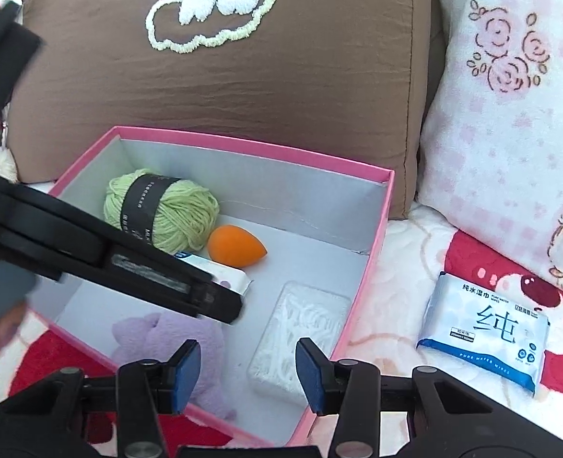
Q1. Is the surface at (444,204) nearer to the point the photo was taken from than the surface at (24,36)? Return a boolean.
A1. False

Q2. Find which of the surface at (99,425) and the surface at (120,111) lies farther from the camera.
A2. The surface at (120,111).

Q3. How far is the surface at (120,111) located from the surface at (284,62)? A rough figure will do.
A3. 0.20 m.

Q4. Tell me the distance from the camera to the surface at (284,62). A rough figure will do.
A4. 0.28 m.

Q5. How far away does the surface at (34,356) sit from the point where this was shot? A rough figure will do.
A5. 0.28 m.

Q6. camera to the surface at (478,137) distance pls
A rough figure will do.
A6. 0.27 m.

